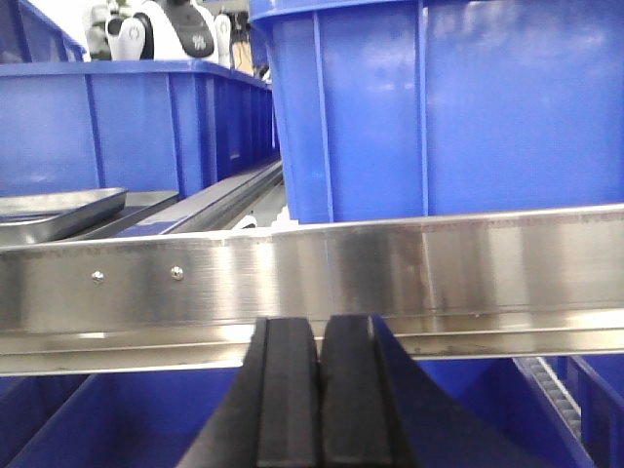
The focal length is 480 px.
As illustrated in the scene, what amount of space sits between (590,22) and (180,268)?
0.975ft

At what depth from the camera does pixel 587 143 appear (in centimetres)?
31.1

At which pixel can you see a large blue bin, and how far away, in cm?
(439, 108), 31.2 cm

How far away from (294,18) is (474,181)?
157 mm

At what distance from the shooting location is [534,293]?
0.983ft

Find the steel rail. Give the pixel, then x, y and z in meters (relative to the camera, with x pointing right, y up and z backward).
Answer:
(390, 268), at (0.049, -0.031, -0.302)

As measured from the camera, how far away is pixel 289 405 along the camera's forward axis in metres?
0.082

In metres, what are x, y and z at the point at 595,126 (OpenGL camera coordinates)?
(0.180, 0.058, -0.308)

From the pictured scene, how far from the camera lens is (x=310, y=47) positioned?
12.19 inches

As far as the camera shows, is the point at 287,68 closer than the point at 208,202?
Yes

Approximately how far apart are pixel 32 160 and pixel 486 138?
52.2cm

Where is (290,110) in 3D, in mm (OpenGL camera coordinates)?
(-14, 72, -324)

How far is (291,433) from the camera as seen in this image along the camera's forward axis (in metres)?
0.074

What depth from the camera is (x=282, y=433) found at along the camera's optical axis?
0.245 feet

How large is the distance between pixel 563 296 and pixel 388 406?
0.262m

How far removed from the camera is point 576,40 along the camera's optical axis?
0.297 metres

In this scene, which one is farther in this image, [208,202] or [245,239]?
[208,202]

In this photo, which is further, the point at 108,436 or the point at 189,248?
the point at 108,436

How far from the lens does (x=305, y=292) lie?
1.011ft

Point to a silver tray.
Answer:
(58, 207)
